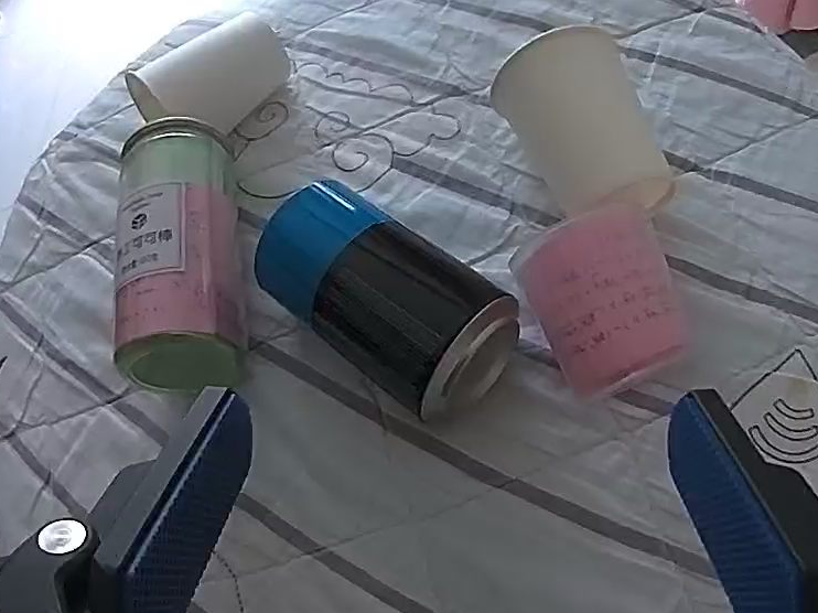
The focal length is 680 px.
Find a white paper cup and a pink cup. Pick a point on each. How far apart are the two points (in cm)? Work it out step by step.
White paper cup: at (563, 88), depth: about 31.6 cm
Pink cup: at (600, 293), depth: about 26.6 cm
Offset in the image plane: about 9.2 cm
Depth offset = 31.6 - 26.6 = 5.0 cm
Distance = sqrt(offset in the image plane^2 + depth offset^2) = sqrt(9.2^2 + 5.0^2) = 10.5 cm
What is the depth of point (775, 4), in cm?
79.8
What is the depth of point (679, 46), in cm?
39.3
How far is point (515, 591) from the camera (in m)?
0.252
